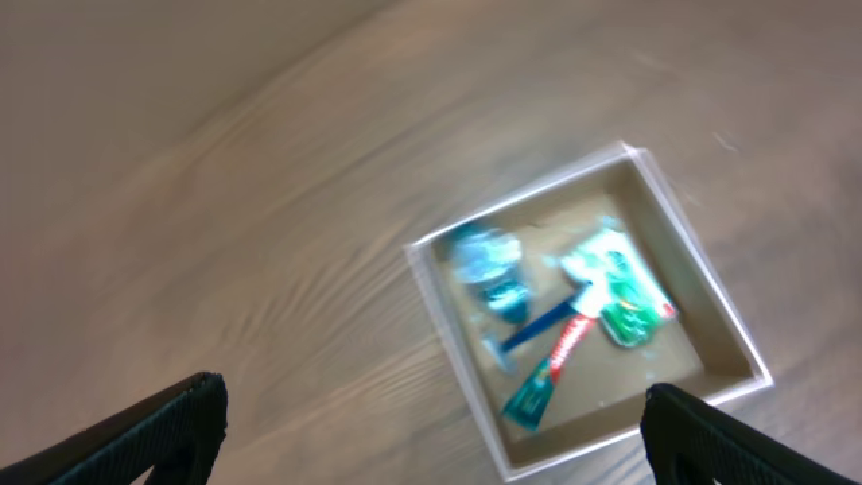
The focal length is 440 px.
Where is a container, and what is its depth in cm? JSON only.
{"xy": [702, 356], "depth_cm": 36.5}
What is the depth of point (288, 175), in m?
0.49
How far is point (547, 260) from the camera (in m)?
0.42
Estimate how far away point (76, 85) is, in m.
0.54
